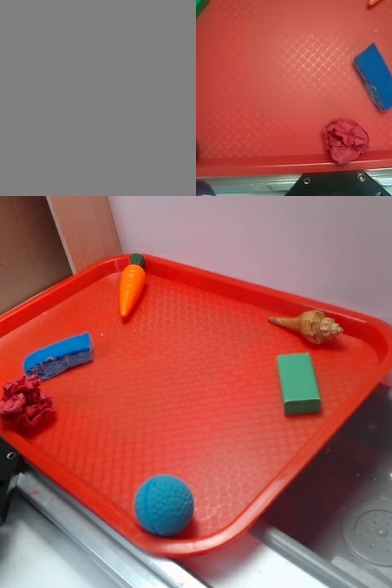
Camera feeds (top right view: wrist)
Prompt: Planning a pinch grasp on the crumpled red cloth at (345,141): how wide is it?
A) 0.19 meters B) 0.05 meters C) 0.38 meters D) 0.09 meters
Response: B

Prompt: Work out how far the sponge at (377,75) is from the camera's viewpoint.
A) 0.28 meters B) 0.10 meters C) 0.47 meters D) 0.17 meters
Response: A

